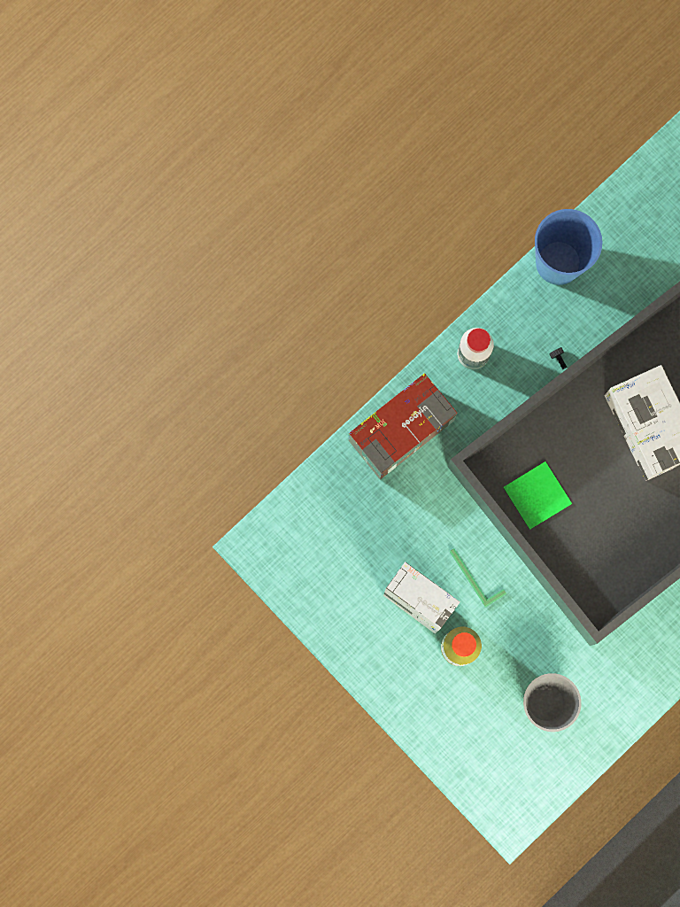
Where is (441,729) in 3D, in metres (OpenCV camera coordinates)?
(0.132, 0.359, 2.481)

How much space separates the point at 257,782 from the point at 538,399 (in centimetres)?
114.6

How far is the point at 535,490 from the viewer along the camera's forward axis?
99.08 inches

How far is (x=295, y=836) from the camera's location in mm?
3311

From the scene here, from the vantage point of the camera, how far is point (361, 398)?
3.417 metres

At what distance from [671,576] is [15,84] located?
1.692 m

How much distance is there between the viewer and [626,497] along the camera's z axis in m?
2.519

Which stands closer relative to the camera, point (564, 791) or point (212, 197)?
point (564, 791)

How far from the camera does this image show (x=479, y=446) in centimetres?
245.6

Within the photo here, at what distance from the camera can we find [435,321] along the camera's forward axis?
3.436m

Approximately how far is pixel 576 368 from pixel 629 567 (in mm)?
273

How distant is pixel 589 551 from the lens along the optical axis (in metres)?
2.509

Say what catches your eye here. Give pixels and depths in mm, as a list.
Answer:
- tile [537, 495]: 2516 mm
- box [402, 426]: 2464 mm

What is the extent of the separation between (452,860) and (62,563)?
858mm

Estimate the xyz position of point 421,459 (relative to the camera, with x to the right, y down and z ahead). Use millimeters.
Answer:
(109, 8, 2529)

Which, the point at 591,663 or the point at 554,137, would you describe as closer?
the point at 591,663

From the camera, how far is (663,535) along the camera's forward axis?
2512mm

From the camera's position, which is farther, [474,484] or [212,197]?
[212,197]
